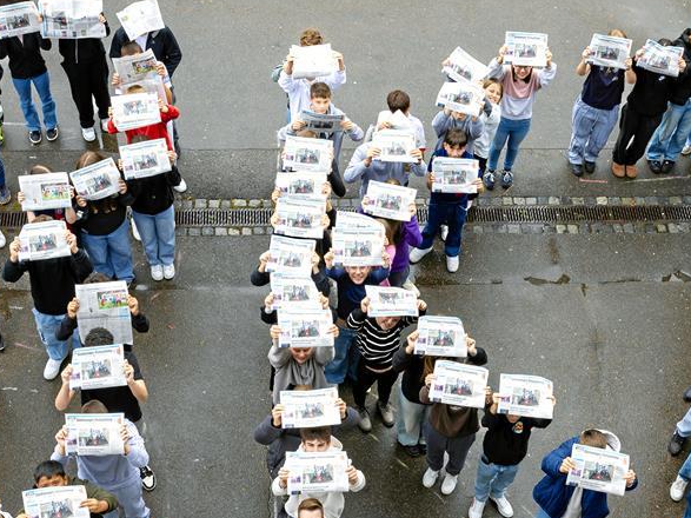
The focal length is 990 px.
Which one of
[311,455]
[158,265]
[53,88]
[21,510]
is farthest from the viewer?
[53,88]

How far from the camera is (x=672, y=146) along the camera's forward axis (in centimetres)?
1108

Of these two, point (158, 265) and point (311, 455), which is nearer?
point (311, 455)

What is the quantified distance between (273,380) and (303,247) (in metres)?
1.18

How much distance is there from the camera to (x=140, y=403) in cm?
868

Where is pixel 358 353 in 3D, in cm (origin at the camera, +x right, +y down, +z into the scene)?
(11, 80, 830)

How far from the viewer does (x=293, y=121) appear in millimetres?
9262

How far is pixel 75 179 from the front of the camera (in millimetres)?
8274

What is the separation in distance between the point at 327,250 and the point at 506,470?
2.63 m

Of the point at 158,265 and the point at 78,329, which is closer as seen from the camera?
the point at 78,329

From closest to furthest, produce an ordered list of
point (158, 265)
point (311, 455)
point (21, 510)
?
point (311, 455) < point (21, 510) < point (158, 265)

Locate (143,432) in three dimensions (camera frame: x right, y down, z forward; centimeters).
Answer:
(-174, 150, 862)

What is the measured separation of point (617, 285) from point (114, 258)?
4.90m

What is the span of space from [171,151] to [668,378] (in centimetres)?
500

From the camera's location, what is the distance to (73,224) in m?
8.53

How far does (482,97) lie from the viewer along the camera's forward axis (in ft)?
30.5

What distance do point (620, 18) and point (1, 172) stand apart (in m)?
7.84

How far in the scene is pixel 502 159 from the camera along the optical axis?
36.6 ft

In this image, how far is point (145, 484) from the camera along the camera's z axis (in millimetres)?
8157

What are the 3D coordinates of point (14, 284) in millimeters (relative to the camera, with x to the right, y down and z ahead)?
(-3163, 253, 9795)

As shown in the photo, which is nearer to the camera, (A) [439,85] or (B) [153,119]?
(B) [153,119]

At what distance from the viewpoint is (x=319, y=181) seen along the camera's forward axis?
8.59 meters

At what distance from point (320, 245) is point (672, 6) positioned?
702 centimetres
